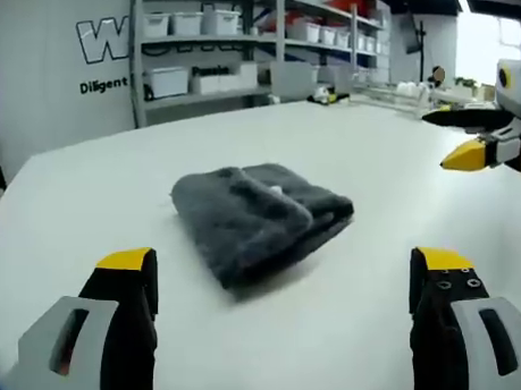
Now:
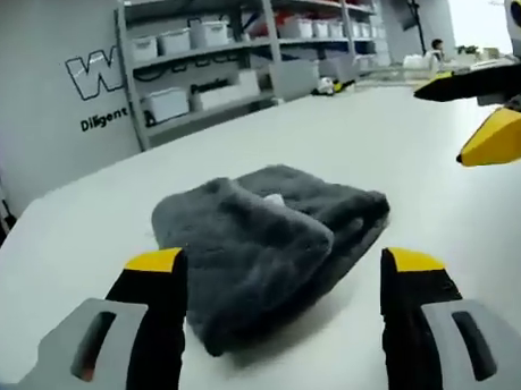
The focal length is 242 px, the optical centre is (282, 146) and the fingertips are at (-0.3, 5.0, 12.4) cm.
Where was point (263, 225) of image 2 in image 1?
[267, 204]
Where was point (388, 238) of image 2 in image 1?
[350, 231]
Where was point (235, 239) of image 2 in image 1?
[244, 212]
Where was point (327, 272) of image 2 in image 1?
[303, 246]
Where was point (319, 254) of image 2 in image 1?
[303, 227]
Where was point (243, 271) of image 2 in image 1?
[251, 232]
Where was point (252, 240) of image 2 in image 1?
[257, 214]
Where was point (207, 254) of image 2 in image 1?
[223, 219]
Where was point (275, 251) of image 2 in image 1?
[273, 223]
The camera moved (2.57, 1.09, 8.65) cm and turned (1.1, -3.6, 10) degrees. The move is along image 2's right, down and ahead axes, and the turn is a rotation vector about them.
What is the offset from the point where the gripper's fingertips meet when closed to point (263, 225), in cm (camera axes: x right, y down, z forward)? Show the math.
Match in image 1: (267, 204)
Lens distortion: small
Corrected for the turn = (267, 204) rotated by (-1.1, 3.6, -10) degrees = (293, 209)
Shift in x = 293 - 263 = 30 px
Pixels from centre = 293 - 282 = 11 px
Depth = (focal length · move right - pixels from centre · move ahead) / shift = (242 · 2.57 - 11 · 8.65) / 30 = (621.94 - 95.15) / 30 = 526.79 / 30 = 17.6 cm
Right of the camera ≈ -1.4 cm
Down from the camera ≈ 6.0 cm
Offset = (right, down, depth) - fingertips = (-1.4, 6.0, 17.6) - (-0.3, 5.0, 12.4) = (-1.1, 1.0, 5.2) cm
Would closing now pinch that exact spot? no
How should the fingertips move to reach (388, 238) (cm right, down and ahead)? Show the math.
Match in image 1: (350, 231)
Lens distortion: too large to triangulate
Depth by eye ≈ 20.9 cm
Right of the camera ≈ 10.5 cm
Down from the camera ≈ 9.1 cm
Offset = (right, down, depth) - fingertips = (10.5, 9.1, 20.9) - (-0.3, 5.0, 12.4) = (10.8, 4.1, 8.5) cm
Would closing now pinch that exact spot? no
